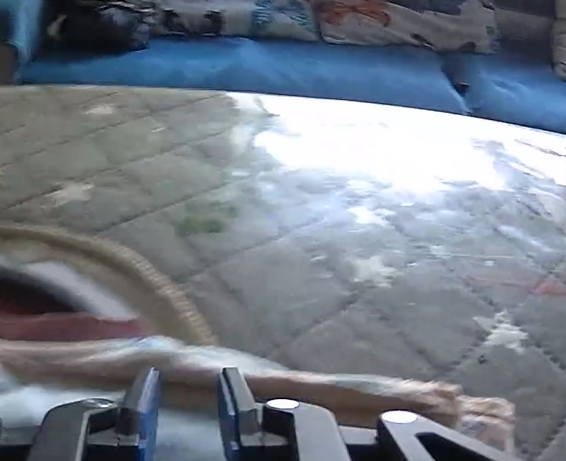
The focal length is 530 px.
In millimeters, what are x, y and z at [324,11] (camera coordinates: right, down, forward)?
(146, -671, 1550)

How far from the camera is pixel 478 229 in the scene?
301 mm

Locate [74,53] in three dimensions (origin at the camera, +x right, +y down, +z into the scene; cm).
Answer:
(-55.2, -49.1, 132.0)

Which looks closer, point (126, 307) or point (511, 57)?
point (126, 307)

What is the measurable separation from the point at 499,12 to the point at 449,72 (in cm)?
45.6

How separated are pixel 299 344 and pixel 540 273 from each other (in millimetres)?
148

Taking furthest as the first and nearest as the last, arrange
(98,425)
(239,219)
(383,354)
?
1. (239,219)
2. (383,354)
3. (98,425)

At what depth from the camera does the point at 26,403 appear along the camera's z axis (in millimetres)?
181

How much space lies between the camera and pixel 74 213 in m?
0.289

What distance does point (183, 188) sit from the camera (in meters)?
0.314

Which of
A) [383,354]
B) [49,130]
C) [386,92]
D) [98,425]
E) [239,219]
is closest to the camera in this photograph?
[98,425]

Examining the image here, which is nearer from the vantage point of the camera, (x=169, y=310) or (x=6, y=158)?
(x=169, y=310)

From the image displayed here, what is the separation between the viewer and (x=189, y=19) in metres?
1.481

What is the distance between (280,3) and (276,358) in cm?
150.5

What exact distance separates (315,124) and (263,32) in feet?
3.979

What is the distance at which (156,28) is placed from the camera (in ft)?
4.838

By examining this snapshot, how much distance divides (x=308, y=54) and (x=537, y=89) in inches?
26.44

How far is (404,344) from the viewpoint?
23.1 cm

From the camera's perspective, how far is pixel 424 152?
0.364m

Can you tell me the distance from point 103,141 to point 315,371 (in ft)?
0.752

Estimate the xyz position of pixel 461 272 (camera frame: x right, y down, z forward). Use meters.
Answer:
(0.095, 0.021, 0.270)

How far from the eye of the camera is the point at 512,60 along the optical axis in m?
1.559
